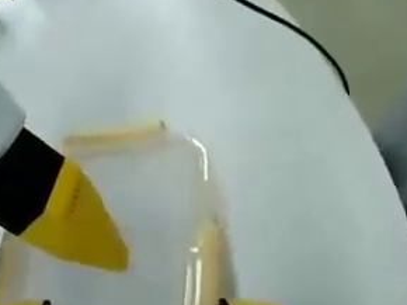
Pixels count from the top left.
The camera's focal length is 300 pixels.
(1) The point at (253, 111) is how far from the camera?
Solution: Approximately 24.8 cm.
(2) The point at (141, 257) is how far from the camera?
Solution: Approximately 19.2 cm.
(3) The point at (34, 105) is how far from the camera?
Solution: Approximately 31.1 cm.
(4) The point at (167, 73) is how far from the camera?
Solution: Approximately 29.2 cm.
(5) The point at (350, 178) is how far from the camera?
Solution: Approximately 20.2 cm.
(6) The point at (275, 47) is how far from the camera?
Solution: Approximately 28.9 cm.
